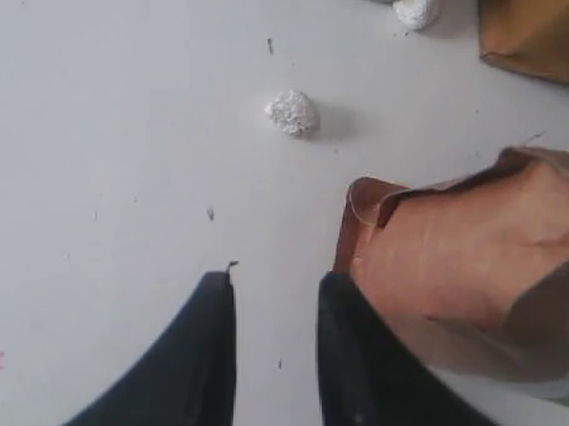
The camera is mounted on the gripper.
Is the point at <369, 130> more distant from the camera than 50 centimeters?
no
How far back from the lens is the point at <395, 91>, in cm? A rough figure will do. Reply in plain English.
The point at <395, 91> lies at roughly 26 centimeters from the camera.
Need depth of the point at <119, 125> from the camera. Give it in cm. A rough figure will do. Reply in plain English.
The depth of the point at <119, 125> is 23 centimeters.
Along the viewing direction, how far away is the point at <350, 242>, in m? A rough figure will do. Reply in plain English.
Looking through the camera, the point at <350, 242> is about 0.24 meters away.
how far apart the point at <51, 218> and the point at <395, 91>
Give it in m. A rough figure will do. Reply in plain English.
Straight-line distance, the point at <51, 218> to the point at <395, 91>: 0.15 meters.
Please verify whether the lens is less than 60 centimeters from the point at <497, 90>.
yes
